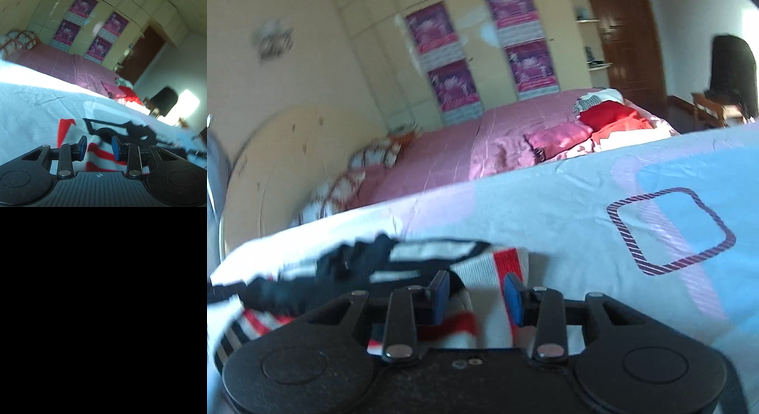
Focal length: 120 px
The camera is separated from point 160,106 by 2.69 m.
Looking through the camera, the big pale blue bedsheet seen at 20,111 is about 0.16 m away.
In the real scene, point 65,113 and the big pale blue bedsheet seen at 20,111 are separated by 0.09 m, point to point.
